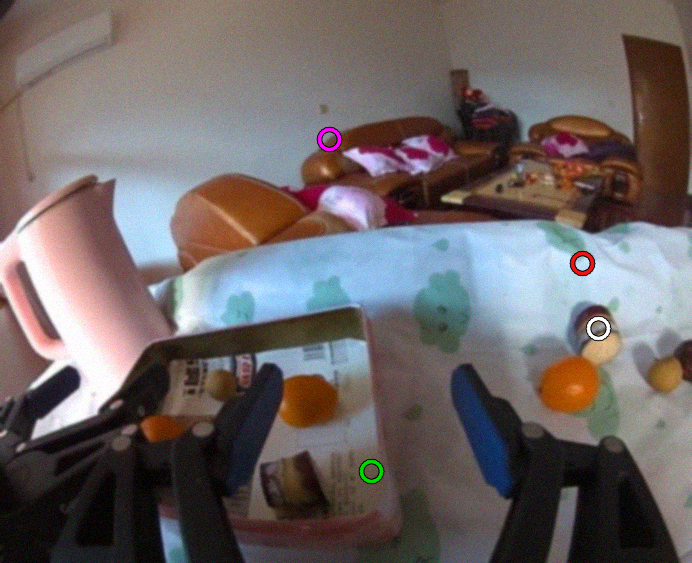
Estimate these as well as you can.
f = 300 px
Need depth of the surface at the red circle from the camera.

About 184 mm

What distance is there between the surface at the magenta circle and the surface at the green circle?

About 2821 mm

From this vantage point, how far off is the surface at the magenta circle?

About 2580 mm

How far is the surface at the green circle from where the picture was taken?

About 146 mm

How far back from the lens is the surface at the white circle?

About 150 mm

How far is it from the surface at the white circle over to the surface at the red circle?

About 59 mm

